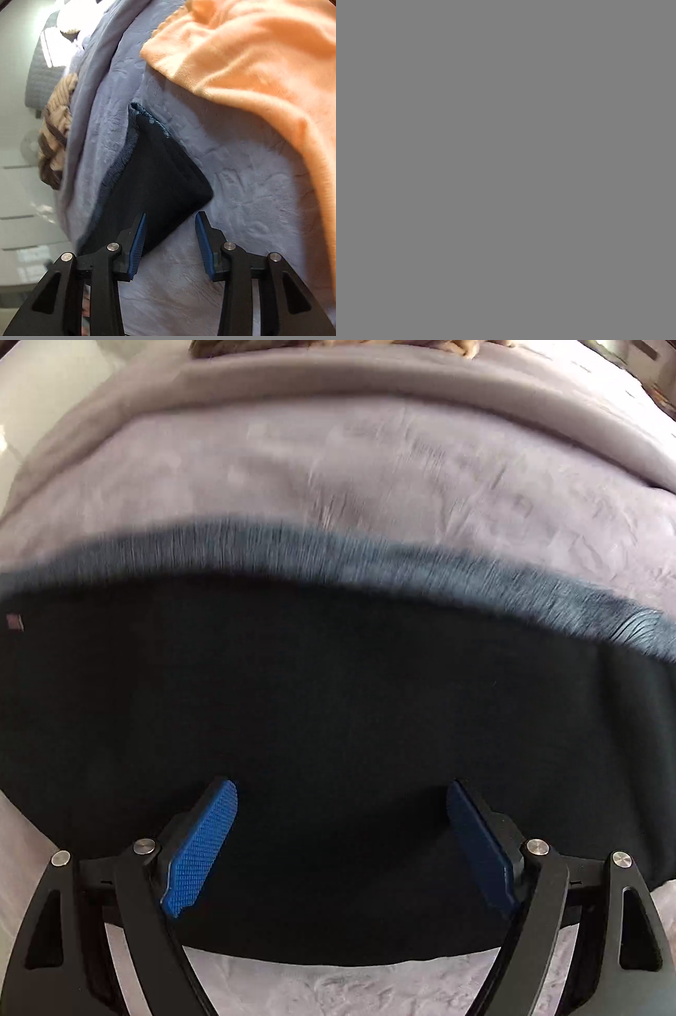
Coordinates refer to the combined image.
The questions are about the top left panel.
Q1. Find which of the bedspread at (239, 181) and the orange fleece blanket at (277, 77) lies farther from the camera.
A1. Farther: the bedspread

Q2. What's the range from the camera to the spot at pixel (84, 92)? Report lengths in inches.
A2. The spot at pixel (84, 92) sits about 12 inches away.

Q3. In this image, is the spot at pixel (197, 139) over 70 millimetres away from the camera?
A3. yep

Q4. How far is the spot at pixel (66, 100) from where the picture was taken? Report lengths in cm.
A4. 57 centimetres, roughly.

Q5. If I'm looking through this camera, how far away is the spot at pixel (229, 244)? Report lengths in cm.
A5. Approximately 7 centimetres.

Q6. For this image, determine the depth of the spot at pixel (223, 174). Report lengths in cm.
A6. Estimated at 12 centimetres.

